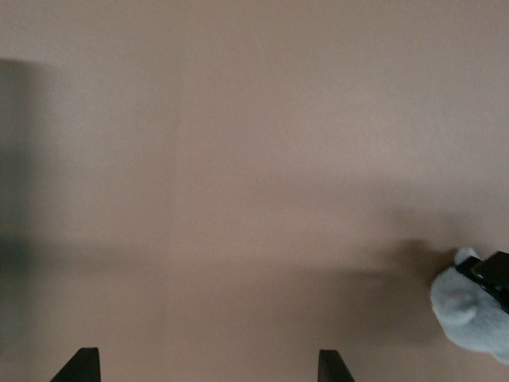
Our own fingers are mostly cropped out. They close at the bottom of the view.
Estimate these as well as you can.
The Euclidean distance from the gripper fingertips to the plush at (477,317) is 293 mm.
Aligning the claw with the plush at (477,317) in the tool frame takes 236 mm right and 33 mm down.
